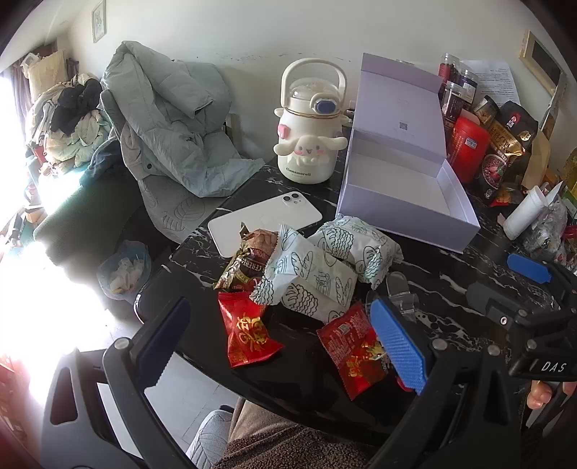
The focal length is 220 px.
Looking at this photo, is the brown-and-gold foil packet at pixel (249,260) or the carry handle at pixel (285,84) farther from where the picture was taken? The carry handle, I'd say.
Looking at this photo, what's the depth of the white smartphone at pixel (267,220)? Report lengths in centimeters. I'd estimate 29.3 centimetres.
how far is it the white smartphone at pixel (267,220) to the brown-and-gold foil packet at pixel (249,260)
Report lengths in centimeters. Straight line: 9.7 centimetres.
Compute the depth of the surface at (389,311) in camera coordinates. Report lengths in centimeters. I'd estimate 9.1 centimetres.
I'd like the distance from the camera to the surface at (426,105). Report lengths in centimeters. 39.9 centimetres.
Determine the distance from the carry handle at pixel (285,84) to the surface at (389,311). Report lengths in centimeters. Around 29.0 centimetres, point to point.
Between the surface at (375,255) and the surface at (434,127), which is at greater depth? It's the surface at (434,127).
